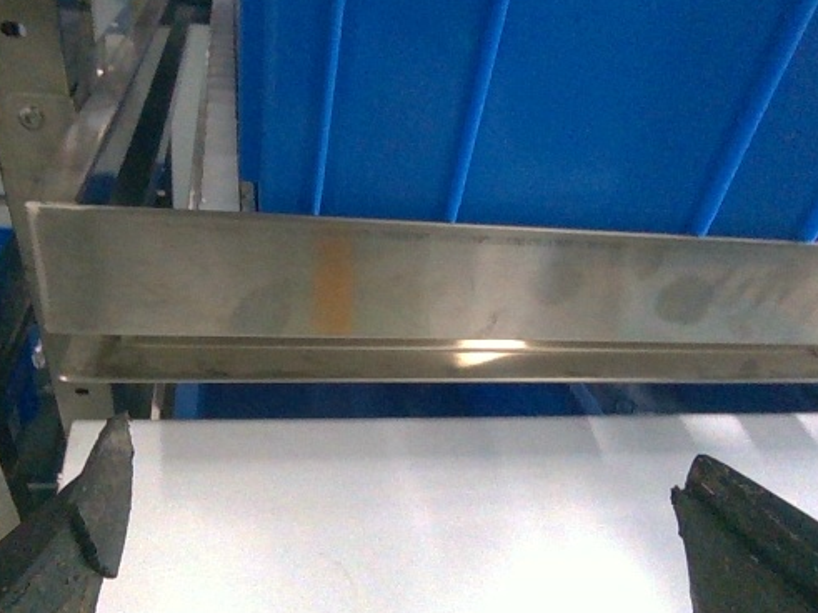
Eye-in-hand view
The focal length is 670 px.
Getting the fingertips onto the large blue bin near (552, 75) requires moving 8.5cm right, 2.1cm up and 23.5cm forward.
